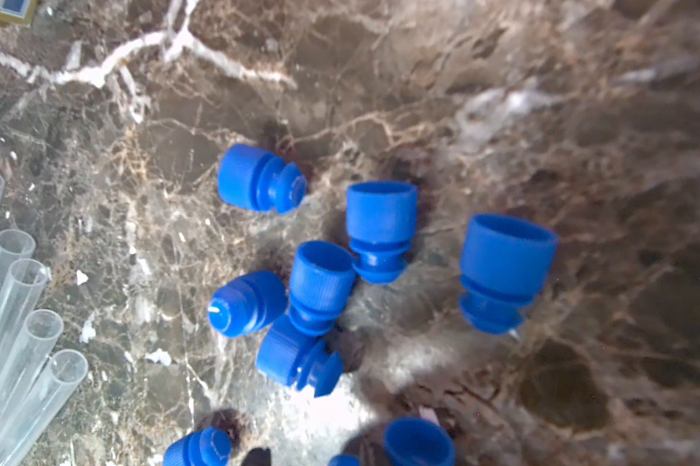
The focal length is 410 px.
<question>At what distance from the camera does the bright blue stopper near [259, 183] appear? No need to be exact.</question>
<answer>About 10 cm from the camera.</answer>
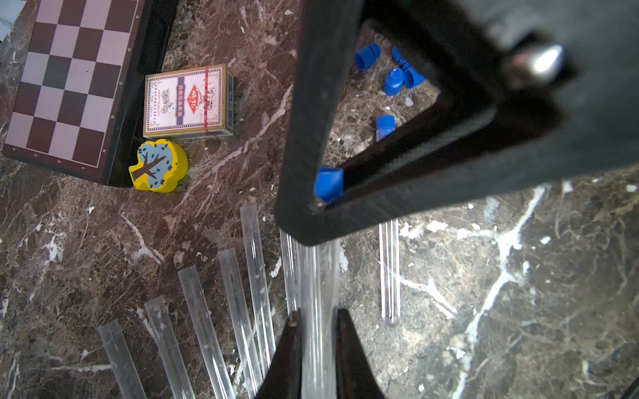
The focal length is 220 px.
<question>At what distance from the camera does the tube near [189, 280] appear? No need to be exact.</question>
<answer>About 21 cm from the camera.</answer>
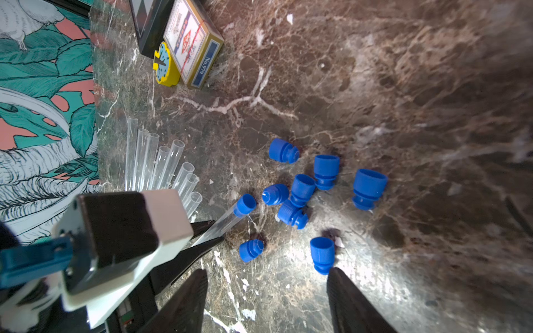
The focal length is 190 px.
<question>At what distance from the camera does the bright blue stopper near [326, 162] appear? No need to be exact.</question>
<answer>About 12 cm from the camera.</answer>
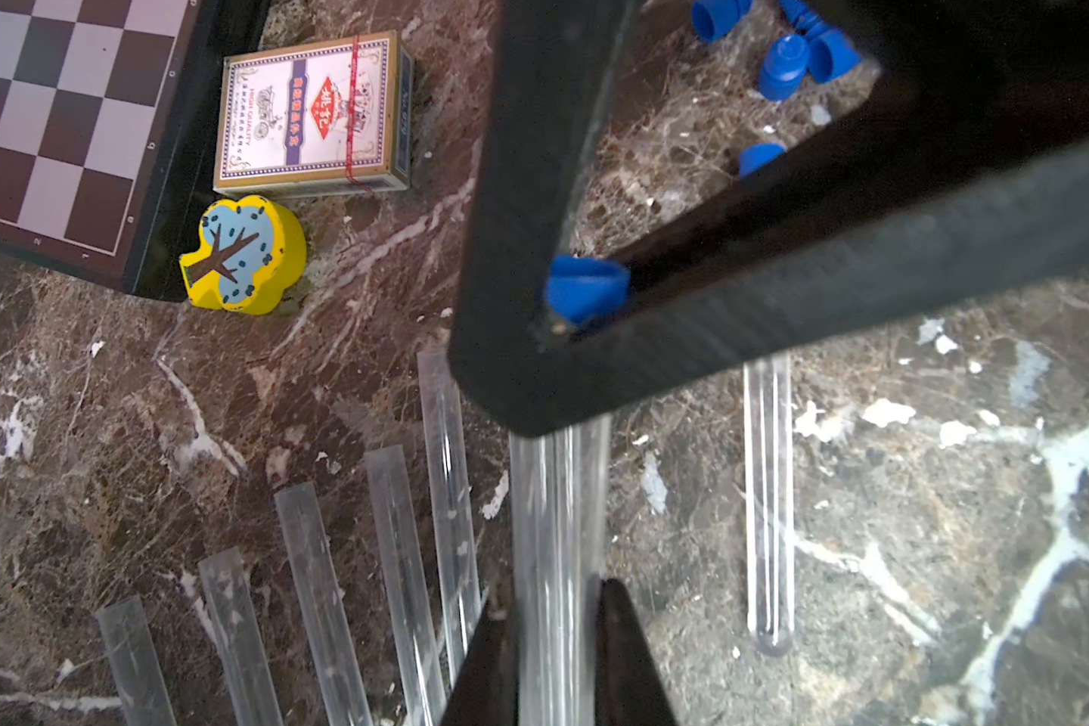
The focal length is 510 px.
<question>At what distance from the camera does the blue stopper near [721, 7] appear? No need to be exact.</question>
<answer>About 19 cm from the camera.</answer>
